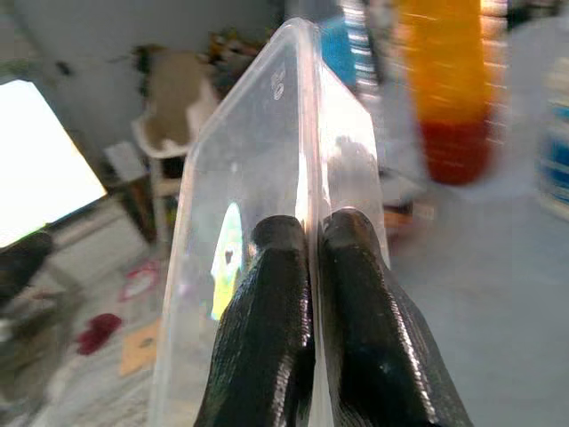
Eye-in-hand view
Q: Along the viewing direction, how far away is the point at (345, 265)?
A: about 2.8 in
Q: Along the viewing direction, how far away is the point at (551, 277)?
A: about 8.5 in
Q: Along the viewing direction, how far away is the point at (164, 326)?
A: about 8.0 in
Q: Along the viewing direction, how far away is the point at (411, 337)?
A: about 2.3 in
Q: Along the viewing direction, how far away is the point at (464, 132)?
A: about 11.1 in
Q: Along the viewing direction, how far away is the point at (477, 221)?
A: about 11.0 in
